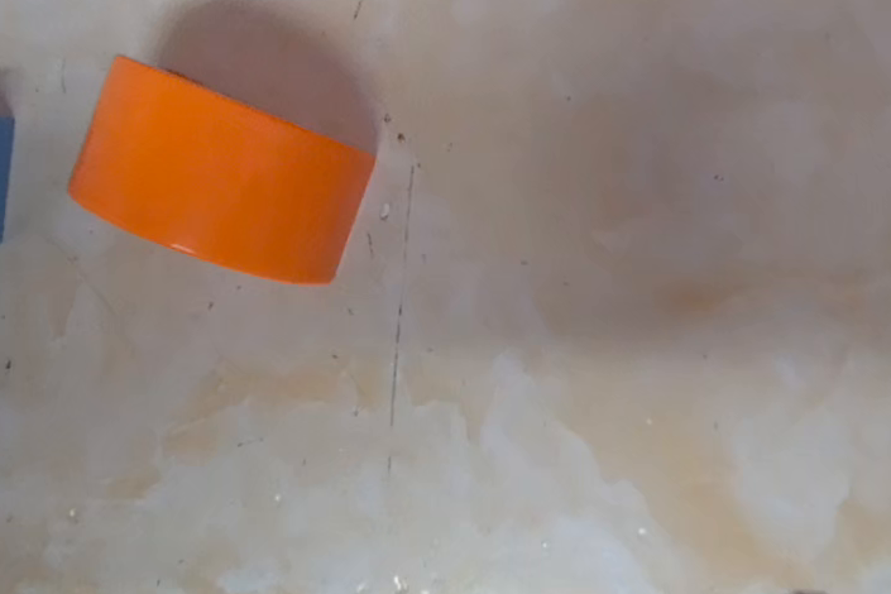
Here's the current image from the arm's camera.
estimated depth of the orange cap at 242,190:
7.2 inches
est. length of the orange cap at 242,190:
2.4 inches
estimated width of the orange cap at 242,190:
1.3 inches
